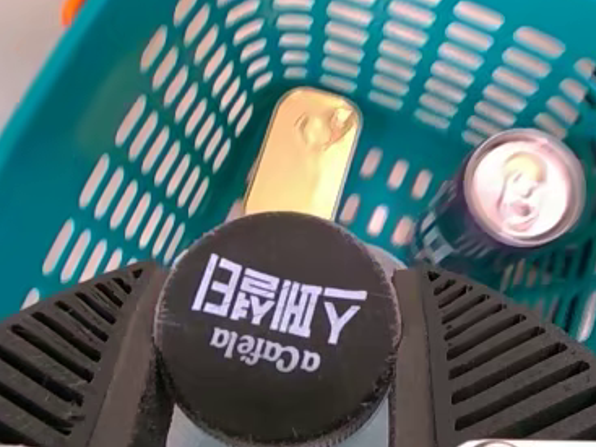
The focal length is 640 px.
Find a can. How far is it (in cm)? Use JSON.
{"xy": [513, 199], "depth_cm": 28.8}
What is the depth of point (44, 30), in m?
0.32
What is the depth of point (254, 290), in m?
0.10
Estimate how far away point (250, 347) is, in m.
0.10
